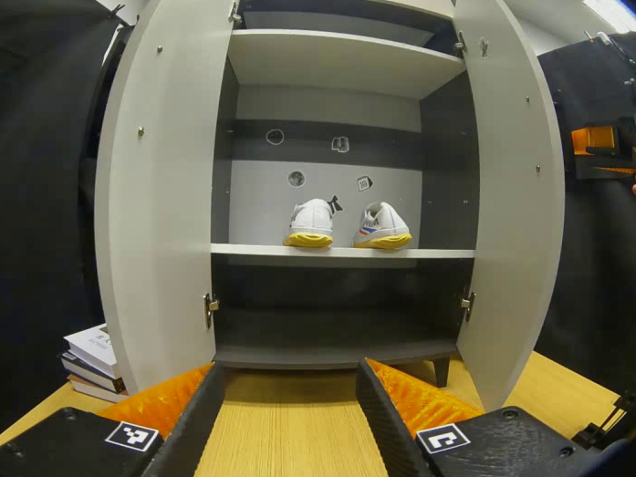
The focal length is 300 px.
- Which is closer to where the photo was taken from, the spot at pixel (461, 82) or the spot at pixel (374, 36)?
- The spot at pixel (461, 82)
- Depth estimate for the spot at pixel (235, 361), please.
- 483mm
- Compute the depth of the spot at pixel (345, 304) in camera coordinates.
- 816mm
- distance from camera to the spot at pixel (369, 274)?
- 806mm
- The spot at pixel (132, 321) or the spot at pixel (432, 251): which one is nearer the camera?
- The spot at pixel (132, 321)
- Taking depth into account, what's the distance between the spot at pixel (235, 361) and the spot at pixel (374, 36)?
- 1009mm
